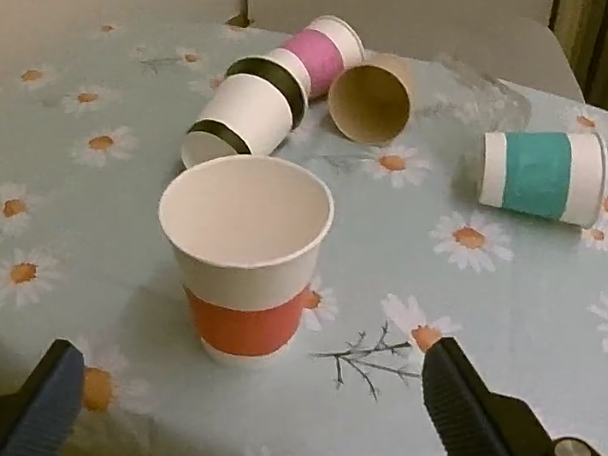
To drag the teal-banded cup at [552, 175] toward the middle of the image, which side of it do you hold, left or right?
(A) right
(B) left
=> (B)
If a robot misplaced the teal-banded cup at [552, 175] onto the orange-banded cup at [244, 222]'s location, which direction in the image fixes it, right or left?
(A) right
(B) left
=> (A)
